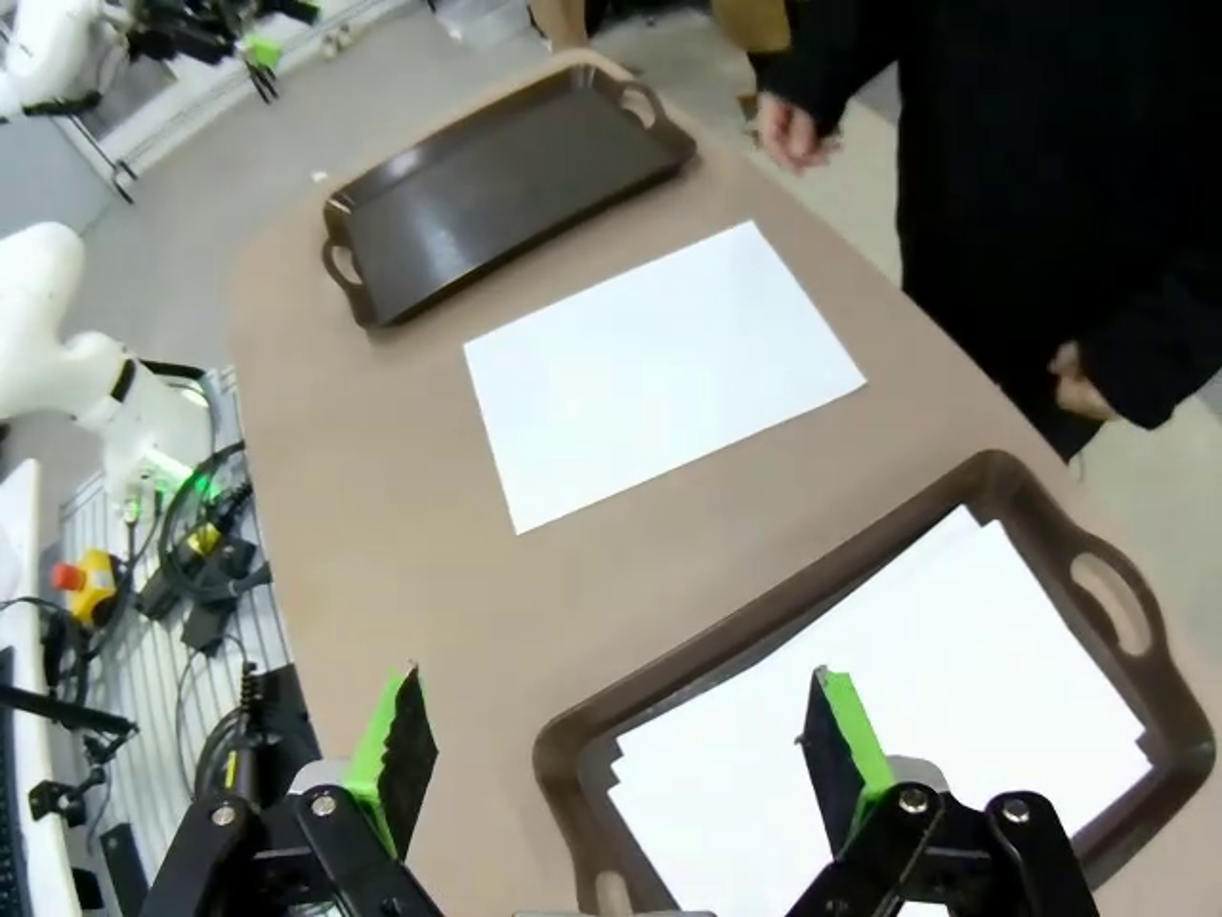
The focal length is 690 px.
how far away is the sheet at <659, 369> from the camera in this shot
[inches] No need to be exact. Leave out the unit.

22

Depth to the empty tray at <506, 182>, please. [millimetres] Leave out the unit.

724

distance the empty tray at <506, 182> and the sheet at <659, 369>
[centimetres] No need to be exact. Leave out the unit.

33

